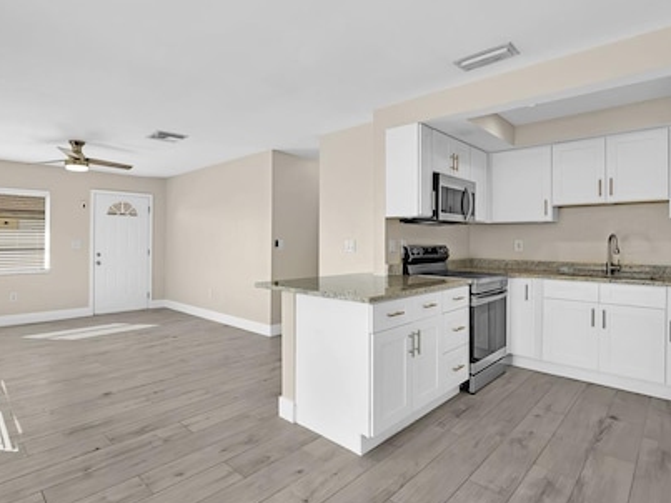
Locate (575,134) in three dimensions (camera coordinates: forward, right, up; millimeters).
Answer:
(4157, 2233, 1116)

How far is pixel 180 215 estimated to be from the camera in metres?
7.21

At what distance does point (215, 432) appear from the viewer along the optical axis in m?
2.74

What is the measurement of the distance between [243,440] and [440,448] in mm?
1211

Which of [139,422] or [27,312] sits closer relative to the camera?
[139,422]

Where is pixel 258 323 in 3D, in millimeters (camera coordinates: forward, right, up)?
(5652, -1078, -984)

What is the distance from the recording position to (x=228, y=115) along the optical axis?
393 cm

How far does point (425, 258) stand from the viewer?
161 inches

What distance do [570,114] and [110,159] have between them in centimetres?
571

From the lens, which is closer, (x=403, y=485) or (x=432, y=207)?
(x=403, y=485)

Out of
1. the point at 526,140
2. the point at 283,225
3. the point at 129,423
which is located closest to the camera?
the point at 129,423

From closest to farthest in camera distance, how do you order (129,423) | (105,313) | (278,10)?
(278,10) → (129,423) → (105,313)

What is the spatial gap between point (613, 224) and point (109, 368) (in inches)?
202

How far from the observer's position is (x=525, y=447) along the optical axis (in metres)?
2.68

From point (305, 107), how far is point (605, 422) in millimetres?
3312

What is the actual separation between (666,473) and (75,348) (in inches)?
208

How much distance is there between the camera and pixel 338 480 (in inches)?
88.8

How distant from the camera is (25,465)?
7.41 feet

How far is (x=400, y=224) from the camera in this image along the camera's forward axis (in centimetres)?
401

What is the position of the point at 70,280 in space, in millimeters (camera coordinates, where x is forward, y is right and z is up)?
(6449, -4345, -474)

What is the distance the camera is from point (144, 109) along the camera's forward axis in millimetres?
3667

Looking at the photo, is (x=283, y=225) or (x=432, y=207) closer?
(x=432, y=207)

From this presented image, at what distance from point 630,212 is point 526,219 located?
0.86 meters
